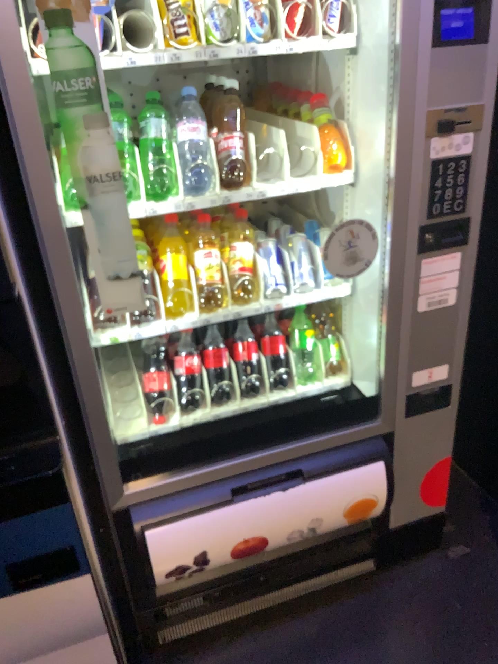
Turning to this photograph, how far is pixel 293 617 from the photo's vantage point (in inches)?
59.5

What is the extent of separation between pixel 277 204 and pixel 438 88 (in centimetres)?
68

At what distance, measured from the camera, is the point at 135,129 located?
120 centimetres

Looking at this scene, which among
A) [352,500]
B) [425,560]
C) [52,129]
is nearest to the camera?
[52,129]

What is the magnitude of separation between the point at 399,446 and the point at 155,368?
69 centimetres

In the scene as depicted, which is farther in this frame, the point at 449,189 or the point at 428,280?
the point at 428,280

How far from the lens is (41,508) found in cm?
101

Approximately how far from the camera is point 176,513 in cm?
121

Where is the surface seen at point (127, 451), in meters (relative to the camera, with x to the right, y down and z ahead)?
(-0.26, 0.28, 1.23)

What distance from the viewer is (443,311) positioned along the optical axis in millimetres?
1286

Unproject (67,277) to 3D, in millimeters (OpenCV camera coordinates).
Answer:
(-310, -81, 966)

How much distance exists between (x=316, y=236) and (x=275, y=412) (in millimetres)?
458

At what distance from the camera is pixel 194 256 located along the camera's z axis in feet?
4.24

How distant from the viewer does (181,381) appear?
1.44 meters

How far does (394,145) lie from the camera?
1.05m

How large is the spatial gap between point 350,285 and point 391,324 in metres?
0.17

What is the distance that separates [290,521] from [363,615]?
1.43ft

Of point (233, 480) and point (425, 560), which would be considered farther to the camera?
point (425, 560)

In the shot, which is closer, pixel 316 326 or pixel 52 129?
pixel 52 129

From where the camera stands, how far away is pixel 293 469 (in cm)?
130

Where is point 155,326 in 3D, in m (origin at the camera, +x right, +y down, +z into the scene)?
(-0.20, 0.00, 1.21)

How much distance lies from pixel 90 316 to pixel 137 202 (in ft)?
0.86

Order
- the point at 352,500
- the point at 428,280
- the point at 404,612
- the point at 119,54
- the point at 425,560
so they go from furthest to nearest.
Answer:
the point at 425,560
the point at 404,612
the point at 352,500
the point at 428,280
the point at 119,54
